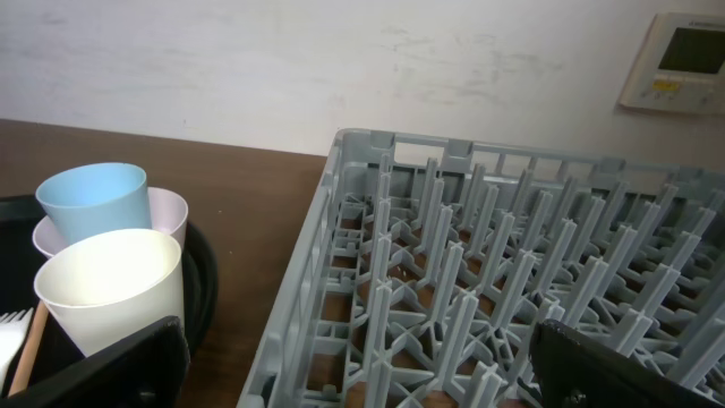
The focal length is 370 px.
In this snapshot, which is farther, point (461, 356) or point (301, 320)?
point (461, 356)

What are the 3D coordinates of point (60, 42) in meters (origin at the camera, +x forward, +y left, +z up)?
(0.580, 0.476, 0.255)

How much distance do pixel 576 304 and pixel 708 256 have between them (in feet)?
0.883

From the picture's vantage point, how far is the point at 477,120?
1.893ft

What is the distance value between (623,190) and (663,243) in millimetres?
82

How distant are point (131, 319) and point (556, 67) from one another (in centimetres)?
58.8

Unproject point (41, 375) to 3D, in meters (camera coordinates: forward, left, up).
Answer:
(0.249, 0.217, -0.118)

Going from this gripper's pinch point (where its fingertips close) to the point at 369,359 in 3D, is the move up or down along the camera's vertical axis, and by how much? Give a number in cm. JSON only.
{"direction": "down", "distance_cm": 7.3}

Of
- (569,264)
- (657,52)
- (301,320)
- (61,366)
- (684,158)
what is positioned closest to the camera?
(301,320)

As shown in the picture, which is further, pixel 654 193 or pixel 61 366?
pixel 654 193

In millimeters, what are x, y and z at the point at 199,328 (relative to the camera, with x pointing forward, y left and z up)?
(288, 125, -99)

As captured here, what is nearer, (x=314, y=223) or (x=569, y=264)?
(x=314, y=223)

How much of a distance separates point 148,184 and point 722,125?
0.838 m

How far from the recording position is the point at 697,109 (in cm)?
53.4

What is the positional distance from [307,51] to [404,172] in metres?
0.253

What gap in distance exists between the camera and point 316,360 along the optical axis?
0.274m

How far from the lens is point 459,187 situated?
0.449m

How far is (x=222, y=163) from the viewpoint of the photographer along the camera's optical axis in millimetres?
574

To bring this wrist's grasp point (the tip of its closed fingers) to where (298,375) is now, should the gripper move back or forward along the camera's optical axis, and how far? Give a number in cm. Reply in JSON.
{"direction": "forward", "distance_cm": 13.0}

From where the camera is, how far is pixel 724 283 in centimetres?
28.7

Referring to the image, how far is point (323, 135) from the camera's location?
614mm

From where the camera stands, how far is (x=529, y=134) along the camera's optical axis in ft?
1.901

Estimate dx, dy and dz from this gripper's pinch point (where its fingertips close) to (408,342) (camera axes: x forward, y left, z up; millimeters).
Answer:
(185, -38, -72)

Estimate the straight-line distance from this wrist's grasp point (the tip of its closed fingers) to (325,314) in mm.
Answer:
227

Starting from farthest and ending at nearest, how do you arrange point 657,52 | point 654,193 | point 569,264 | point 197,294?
point 657,52, point 654,193, point 569,264, point 197,294

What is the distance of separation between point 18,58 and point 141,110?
0.671 feet

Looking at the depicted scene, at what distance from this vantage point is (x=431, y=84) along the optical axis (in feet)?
1.829
